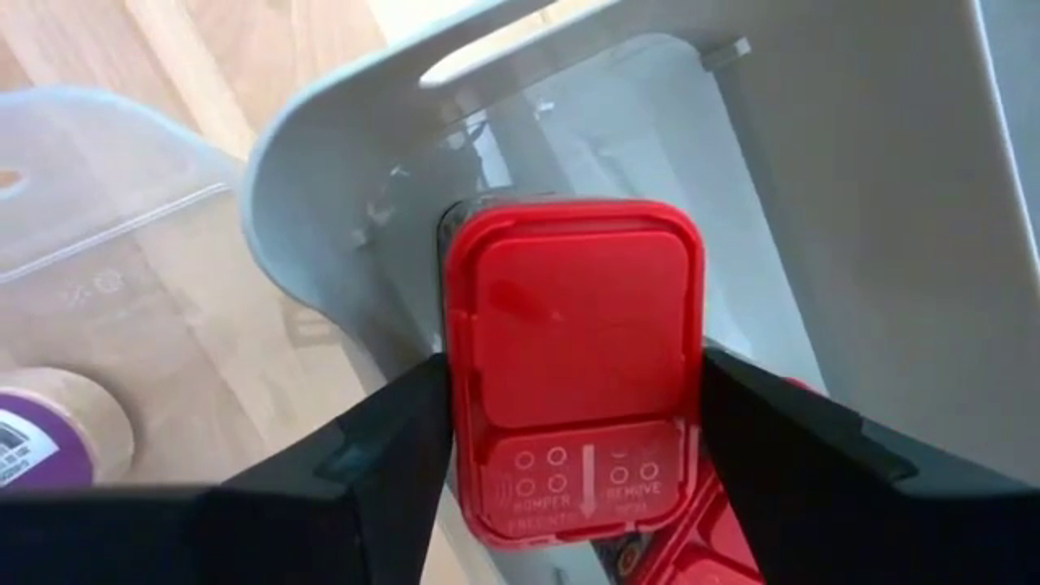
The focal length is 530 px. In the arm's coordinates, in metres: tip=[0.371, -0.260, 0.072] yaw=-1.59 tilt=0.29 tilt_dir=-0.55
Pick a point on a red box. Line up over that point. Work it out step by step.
Red box: at (572, 351)
Going straight down, the gripper lands at: (567, 384)
Offset right in the picture ~ -0.004 m
Offset up in the picture ~ 0.011 m
Picture right, in the arm's axes = (cos(yaw), sin(yaw)) = (cos(-1.59), sin(-1.59)) = (-0.019, -1.000)
Picture up, in the arm's axes = (-sin(yaw), cos(yaw)) = (1.000, -0.019)
Move = offset right * picture right + offset up * picture up = -0.004 * (-0.019, -1.000) + 0.011 * (1.000, -0.019) = (0.011, 0.004) m
Goal = tip + move = (0.371, -0.260) + (0.011, 0.004) = (0.382, -0.256) m
Length of the move = sqrt(0.011**2 + 0.004**2) = 0.012 m
Lined up before the move (within 0.02 m)? 0.012 < 0.02, so yes
